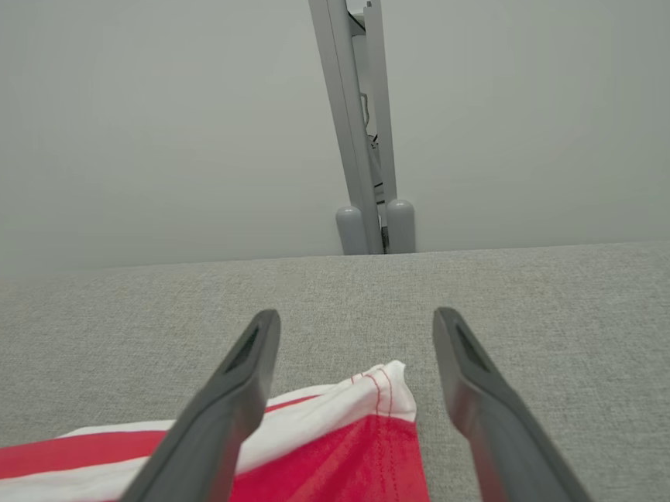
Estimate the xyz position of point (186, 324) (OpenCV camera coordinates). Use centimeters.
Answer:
(-10.2, 5.0, 26.6)

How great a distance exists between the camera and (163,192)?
0.572 m

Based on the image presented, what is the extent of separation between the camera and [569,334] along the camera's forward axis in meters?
0.223

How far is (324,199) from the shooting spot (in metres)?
0.538

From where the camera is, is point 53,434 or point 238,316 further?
point 238,316

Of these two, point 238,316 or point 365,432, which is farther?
point 238,316

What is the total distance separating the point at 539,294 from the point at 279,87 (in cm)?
35.2

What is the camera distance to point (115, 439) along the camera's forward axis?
7.71 inches

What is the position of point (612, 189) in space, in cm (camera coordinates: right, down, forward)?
(33.2, -7.5, 44.7)

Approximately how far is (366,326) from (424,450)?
0.279 ft

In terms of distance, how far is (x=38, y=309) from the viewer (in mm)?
303

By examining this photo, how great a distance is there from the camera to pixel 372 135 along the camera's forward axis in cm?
47.4

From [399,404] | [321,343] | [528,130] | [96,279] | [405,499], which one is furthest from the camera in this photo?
[528,130]

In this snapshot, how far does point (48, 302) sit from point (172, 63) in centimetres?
29.4

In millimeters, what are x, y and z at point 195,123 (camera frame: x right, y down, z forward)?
(-176, -161, 491)

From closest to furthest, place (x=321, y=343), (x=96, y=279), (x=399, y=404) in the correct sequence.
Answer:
(x=399, y=404) < (x=321, y=343) < (x=96, y=279)

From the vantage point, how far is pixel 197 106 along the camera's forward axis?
1.562 ft

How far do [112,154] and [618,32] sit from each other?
613mm

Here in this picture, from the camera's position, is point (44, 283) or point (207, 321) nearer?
point (207, 321)

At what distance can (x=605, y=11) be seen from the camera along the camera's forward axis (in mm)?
337

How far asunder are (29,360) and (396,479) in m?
0.246

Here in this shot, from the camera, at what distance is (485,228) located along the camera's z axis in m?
0.530

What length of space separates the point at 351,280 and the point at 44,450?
0.201 m
